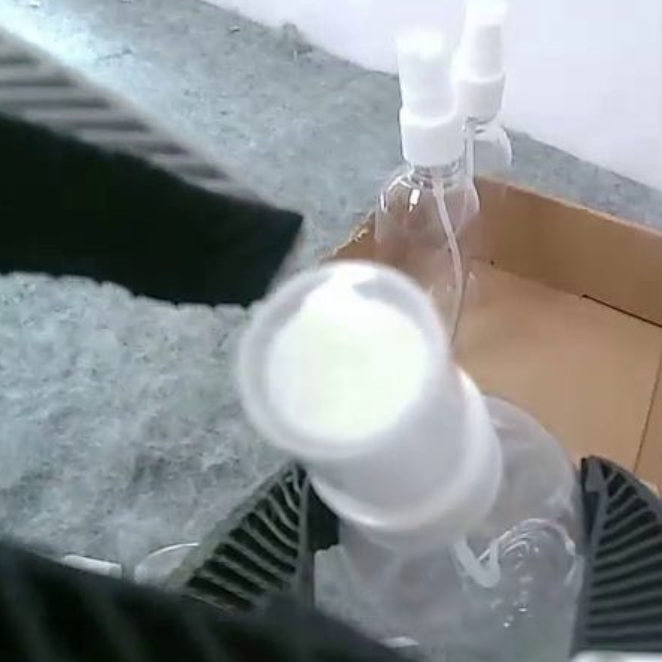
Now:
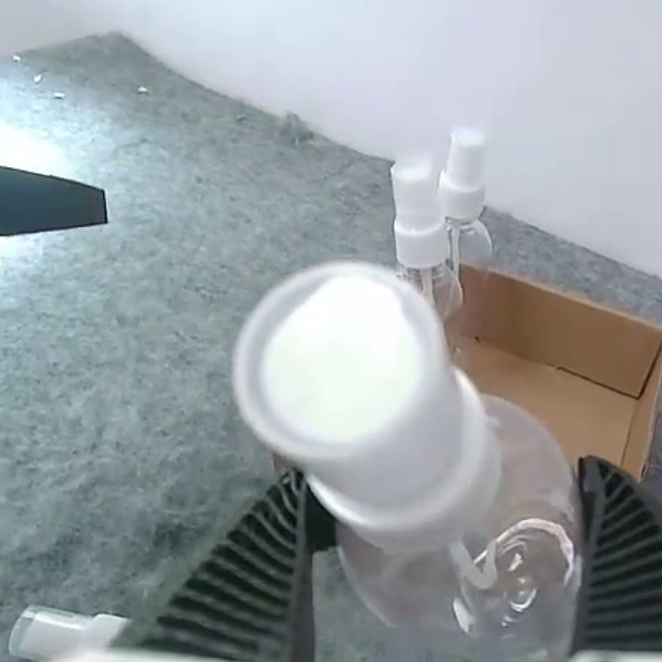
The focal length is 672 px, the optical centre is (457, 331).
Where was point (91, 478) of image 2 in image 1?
[63, 408]
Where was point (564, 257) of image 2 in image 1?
[586, 180]
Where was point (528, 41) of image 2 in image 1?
out of view
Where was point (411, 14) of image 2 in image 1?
out of view
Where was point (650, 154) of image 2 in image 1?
out of view
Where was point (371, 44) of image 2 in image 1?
out of view
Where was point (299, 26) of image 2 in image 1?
out of view
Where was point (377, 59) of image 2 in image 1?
out of view
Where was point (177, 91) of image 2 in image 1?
out of view
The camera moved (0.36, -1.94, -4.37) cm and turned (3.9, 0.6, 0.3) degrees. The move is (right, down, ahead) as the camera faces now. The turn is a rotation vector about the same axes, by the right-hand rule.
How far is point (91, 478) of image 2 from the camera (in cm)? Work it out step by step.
Match in image 1: (63, 408)
Lens distortion: small
Corrected for the turn = (63, 408) rotated by (-3.9, -0.6, -0.3) degrees = (50, 458)
Disparity in x = 50 - 91 = -41 px
Pixels from centre = 50 - 457 = -407 px
Depth = (focal length * move right - pixels from centre * move ahead) / disparity = (672 * 0.36 - (-407) * (-4.37)) / (-41) = (241.92 - 1778.59) / (-41) = -1536.67 / (-41) = 37.5 cm
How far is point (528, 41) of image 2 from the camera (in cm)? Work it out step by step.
Match in image 1: out of view, so can't triangulate
Depth by eye ≈ 55.1 cm
